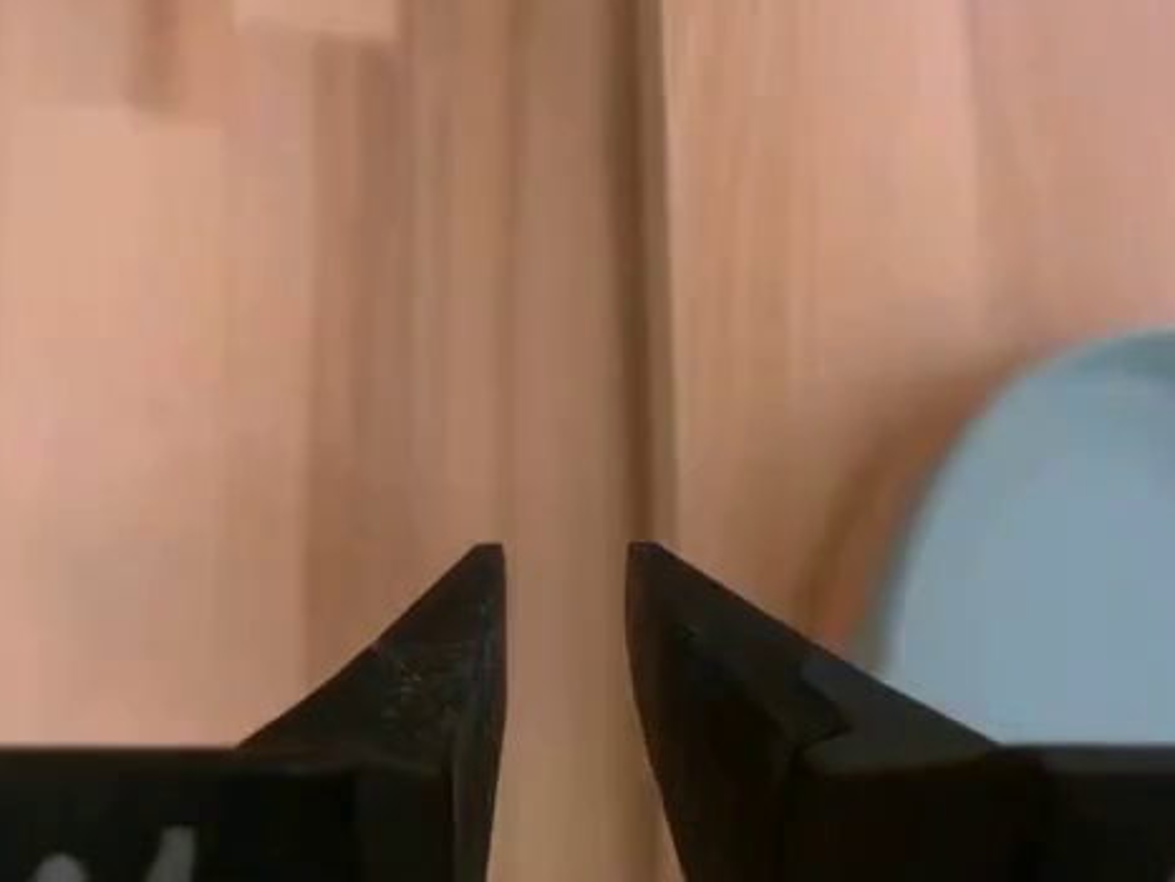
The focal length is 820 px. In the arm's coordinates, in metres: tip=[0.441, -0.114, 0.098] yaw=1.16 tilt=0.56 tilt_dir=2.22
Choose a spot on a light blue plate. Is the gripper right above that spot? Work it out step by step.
Light blue plate: at (1093, 613)
Where the gripper would land: (417, 555)
Error right in the image: about 0.171 m
Error up in the image: about -0.015 m
Image right, in the arm's axes = (cos(yaw), sin(yaw)) = (cos(1.16), sin(1.16)) = (0.399, 0.917)
Image up, in the arm's axes = (-sin(yaw), cos(yaw)) = (-0.917, 0.399)
Move = error right * image right + error up * image up = 0.171 * (0.399, 0.917) + (-0.015) * (-0.917, 0.399) = (0.082, 0.151) m
New position = tip + move = (0.441, -0.114) + (0.082, 0.151) = (0.523, 0.037) m
Length of the move = sqrt(0.082^2 + 0.151^2) = 0.172 m
Lined up (within 0.02 m)? 0.172 >= 0.02, so no
